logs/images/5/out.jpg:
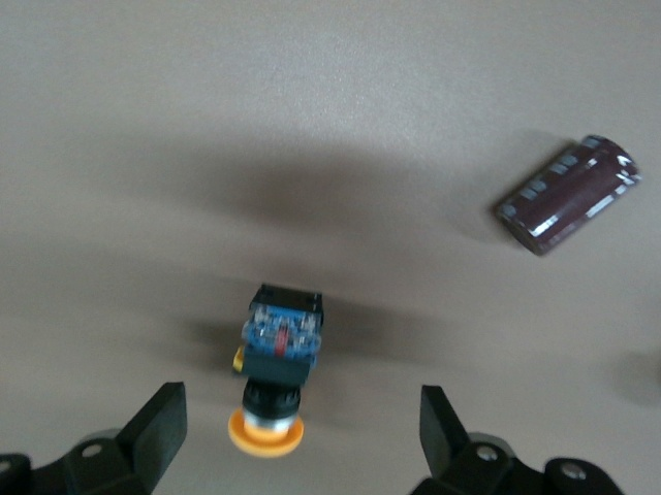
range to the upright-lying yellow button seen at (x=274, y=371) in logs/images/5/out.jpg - 0.188m
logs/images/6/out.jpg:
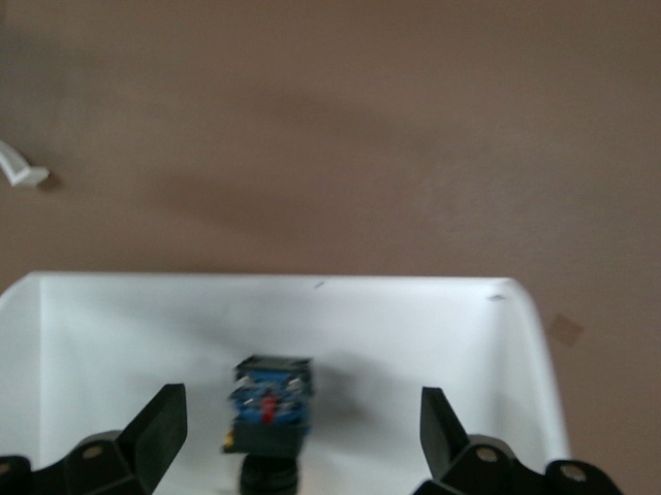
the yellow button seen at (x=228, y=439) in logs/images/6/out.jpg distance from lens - 0.189m
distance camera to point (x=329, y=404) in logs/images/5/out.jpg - 0.225m
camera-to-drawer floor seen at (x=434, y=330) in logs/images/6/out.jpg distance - 0.208m
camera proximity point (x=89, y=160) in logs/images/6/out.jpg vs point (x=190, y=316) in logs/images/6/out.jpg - Point (x=190, y=316) in logs/images/6/out.jpg
